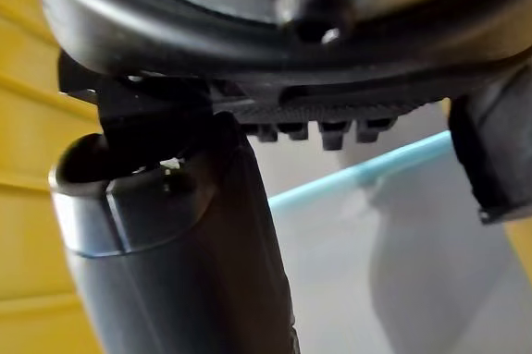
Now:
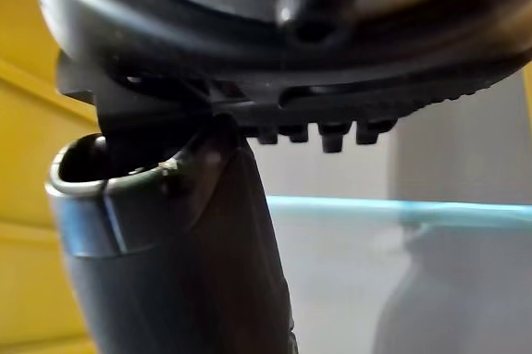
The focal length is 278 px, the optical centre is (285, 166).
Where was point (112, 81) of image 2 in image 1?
on the gripper
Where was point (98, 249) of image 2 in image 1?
on the gripper
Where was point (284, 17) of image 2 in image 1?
moved
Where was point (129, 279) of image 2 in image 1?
on the gripper
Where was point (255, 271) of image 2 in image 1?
on the gripper
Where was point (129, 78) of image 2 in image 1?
on the gripper
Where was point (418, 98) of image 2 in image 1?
on the gripper
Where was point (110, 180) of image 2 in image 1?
on the gripper
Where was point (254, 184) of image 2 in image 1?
on the gripper
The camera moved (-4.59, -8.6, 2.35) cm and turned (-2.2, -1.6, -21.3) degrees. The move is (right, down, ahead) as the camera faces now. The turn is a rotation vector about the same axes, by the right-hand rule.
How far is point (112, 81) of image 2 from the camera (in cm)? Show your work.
In image 1: it moves with the camera, so can't triangulate
Depth ≈ 6.5 cm
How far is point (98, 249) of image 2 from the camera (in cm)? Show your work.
In image 1: it moves with the camera, so can't triangulate
Depth ≈ 5.4 cm
